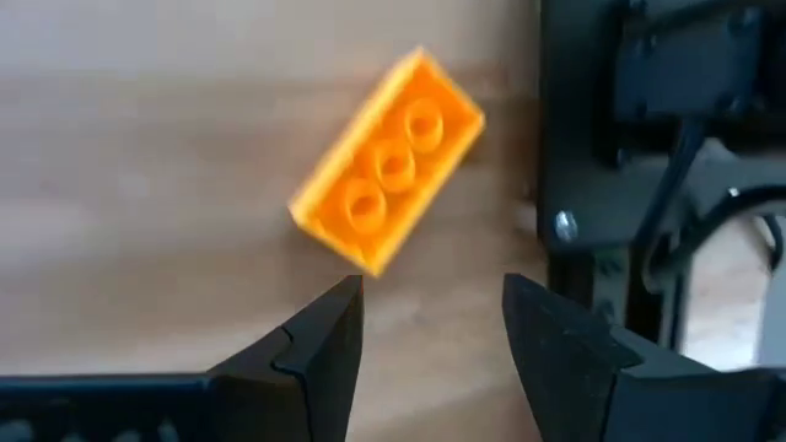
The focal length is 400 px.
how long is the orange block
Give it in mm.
65 millimeters
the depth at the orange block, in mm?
128 millimeters
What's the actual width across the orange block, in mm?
35 millimeters
